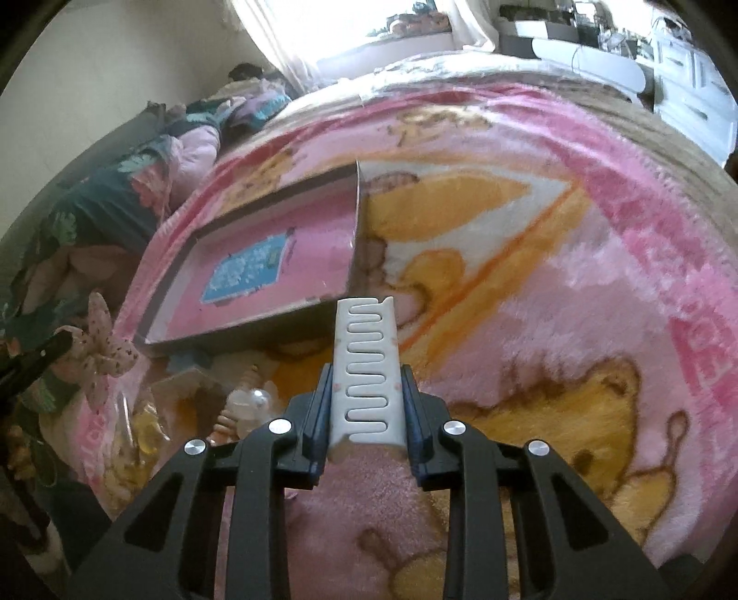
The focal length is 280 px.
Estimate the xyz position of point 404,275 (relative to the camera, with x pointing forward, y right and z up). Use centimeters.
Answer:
(23.6, 3.2, 2.3)

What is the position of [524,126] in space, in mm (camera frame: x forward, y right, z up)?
(331, 251, 280)

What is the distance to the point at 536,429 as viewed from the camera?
0.126 metres

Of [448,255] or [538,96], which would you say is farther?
[538,96]

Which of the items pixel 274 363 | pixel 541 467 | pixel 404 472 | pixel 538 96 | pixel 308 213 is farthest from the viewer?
pixel 538 96

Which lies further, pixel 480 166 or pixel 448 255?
pixel 480 166

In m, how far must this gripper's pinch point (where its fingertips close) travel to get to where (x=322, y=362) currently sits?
0.086

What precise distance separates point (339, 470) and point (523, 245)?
218 millimetres

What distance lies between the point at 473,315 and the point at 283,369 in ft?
0.490

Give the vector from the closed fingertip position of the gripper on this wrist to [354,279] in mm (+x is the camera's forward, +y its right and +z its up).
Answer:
(76, -9, 54)

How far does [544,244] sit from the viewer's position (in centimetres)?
20.1

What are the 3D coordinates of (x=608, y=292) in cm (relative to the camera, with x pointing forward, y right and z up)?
(15.4, 18.2, 0.8)

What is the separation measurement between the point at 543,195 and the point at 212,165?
107.1cm

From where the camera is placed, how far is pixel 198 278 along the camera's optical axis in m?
0.362

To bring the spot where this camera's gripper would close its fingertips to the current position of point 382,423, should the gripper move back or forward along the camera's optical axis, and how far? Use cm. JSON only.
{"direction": "back", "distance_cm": 4.2}

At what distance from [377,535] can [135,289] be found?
2.042 feet

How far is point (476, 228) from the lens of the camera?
23.7cm

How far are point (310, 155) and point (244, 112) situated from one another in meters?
0.943

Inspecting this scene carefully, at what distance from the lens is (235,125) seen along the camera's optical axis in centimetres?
101.1

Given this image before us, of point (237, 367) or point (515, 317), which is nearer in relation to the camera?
point (515, 317)

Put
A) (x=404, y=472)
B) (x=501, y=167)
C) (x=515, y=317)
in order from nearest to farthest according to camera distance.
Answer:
(x=404, y=472) → (x=515, y=317) → (x=501, y=167)

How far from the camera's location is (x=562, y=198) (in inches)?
8.78

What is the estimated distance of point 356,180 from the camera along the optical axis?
1.113 feet

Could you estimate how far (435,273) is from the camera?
0.733ft

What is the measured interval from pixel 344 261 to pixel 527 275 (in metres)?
0.162

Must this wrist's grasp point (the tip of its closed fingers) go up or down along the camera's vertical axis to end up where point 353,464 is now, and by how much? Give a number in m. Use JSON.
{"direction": "down", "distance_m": 0.060}

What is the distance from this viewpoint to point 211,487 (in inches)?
2.11
